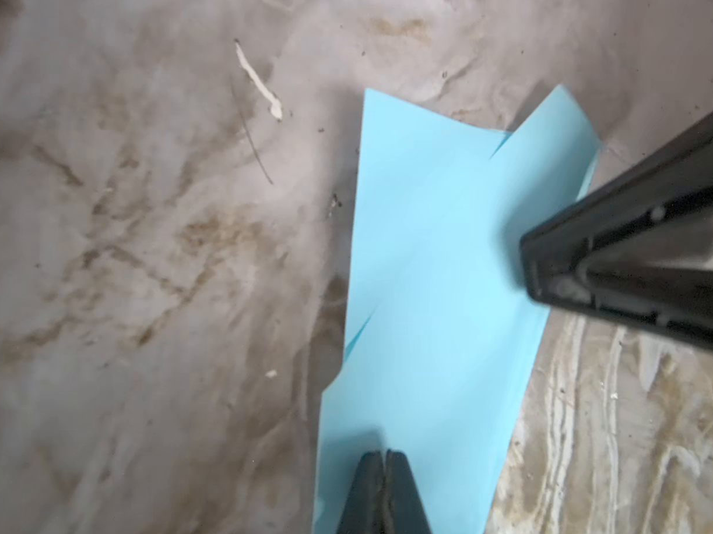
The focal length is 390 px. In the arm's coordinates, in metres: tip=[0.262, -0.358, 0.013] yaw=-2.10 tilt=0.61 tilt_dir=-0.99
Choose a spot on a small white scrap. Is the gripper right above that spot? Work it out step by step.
Small white scrap: pixel (268, 95)
Going straight down, the gripper lands at: (377, 474)
Offset right in the picture ≈ -0.028 m
Offset up in the picture ≈ 0.087 m
Picture right, in the arm's axes = (cos(yaw), sin(yaw)) = (cos(-2.10), sin(-2.10)) = (-0.505, -0.863)
Picture up, in the arm's axes = (-sin(yaw), cos(yaw)) = (0.863, -0.505)
Move = offset right * picture right + offset up * picture up = -0.028 * (-0.505, -0.863) + 0.087 * (0.863, -0.505) = (0.089, -0.020) m
New position = tip + move = (0.262, -0.358) + (0.089, -0.020) = (0.351, -0.378) m
Length of the move = sqrt(0.089^2 + (-0.020)^2) = 0.091 m
Lined up (within 0.02 m)? 0.091 >= 0.02, so no
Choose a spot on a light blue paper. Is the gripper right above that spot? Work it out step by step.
Light blue paper: pixel (447, 325)
Going straight down, the gripper lands at: (377, 474)
Offset right in the picture ≈ 0.018 m
Offset up in the picture ≈ 0.034 m
Picture right, in the arm's axes = (cos(yaw), sin(yaw)) = (cos(-2.10), sin(-2.10)) = (-0.505, -0.863)
Picture up, in the arm's axes = (-sin(yaw), cos(yaw)) = (0.863, -0.505)
Move = offset right * picture right + offset up * picture up = 0.018 * (-0.505, -0.863) + 0.034 * (0.863, -0.505) = (0.020, -0.033) m
New position = tip + move = (0.262, -0.358) + (0.020, -0.033) = (0.282, -0.391) m
Length of the move = sqrt(0.020^2 + (-0.033)^2) = 0.039 m
Lined up (within 0.02 m)? 0.039 >= 0.02, so no
